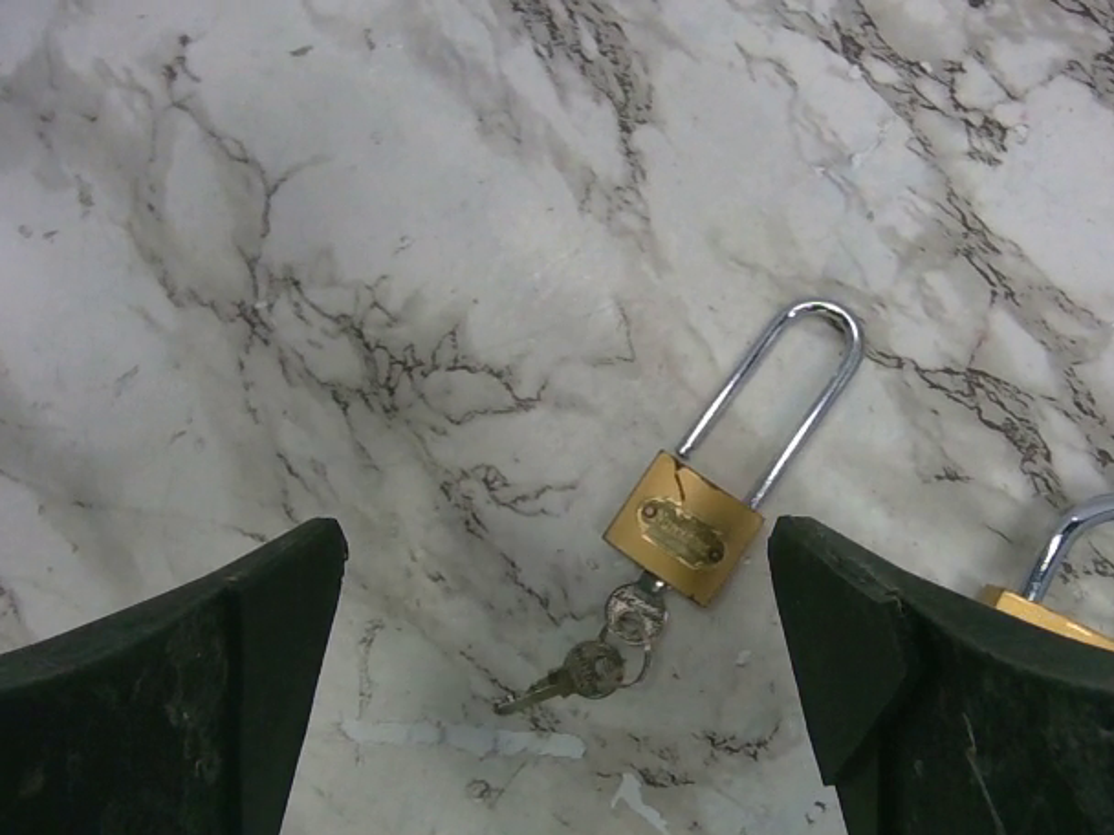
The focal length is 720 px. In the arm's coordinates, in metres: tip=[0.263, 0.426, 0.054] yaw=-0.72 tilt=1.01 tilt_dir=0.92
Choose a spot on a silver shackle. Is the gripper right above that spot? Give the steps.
Silver shackle: pixel (1109, 508)
Where the gripper would land: (576, 531)
Offset right in the image ≈ 0.124 m
Offset up in the image ≈ 0.004 m
Image right, in the arm's axes = (cos(yaw), sin(yaw)) = (cos(-0.72), sin(-0.72)) = (0.752, -0.659)
Image up, in the arm's axes = (-sin(yaw), cos(yaw)) = (0.659, 0.752)
Move = offset right × image right + offset up × image up = 0.124 × (0.752, -0.659) + 0.004 × (0.659, 0.752) = (0.096, -0.079) m
Target = tip + move = (0.263, 0.426) + (0.096, -0.079) = (0.359, 0.347) m
Distance to move = √(0.096² + (-0.079)²) = 0.124 m
Lined up (within 0.02 m)? 0.124 ≥ 0.02, so no
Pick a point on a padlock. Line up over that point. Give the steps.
Padlock: pixel (682, 526)
Where the gripper would land: (576, 531)
Offset right in the image ≈ 0.027 m
Offset up in the image ≈ 0.001 m
Image right, in the arm's axes = (cos(yaw), sin(yaw)) = (cos(-0.72), sin(-0.72)) = (0.752, -0.659)
Image up, in the arm's axes = (-sin(yaw), cos(yaw)) = (0.659, 0.752)
Move = offset right × image right + offset up × image up = 0.027 × (0.752, -0.659) + 0.001 × (0.659, 0.752) = (0.021, -0.017) m
Target = tip + move = (0.263, 0.426) + (0.021, -0.017) = (0.284, 0.409) m
Distance to move = √(0.021² + (-0.017)²) = 0.027 m
Lined up already (within 0.02 m)? 0.027 ≥ 0.02, so no
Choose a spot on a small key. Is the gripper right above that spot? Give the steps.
Small key: pixel (592, 669)
Where the gripper would land: (576, 531)
Offset right in the image ≈ 0.003 m
Offset up in the image ≈ -0.034 m
Image right, in the arm's axes = (cos(yaw), sin(yaw)) = (cos(-0.72), sin(-0.72)) = (0.752, -0.659)
Image up, in the arm's axes = (-sin(yaw), cos(yaw)) = (0.659, 0.752)
Move = offset right × image right + offset up × image up = 0.003 × (0.752, -0.659) + (-0.034) × (0.659, 0.752) = (-0.020, -0.028) m
Target = tip + move = (0.263, 0.426) + (-0.020, -0.028) = (0.243, 0.398) m
Distance to move = √((-0.020)² + (-0.028)²) = 0.034 m
Lined up (within 0.02 m)? 0.034 ≥ 0.02, so no
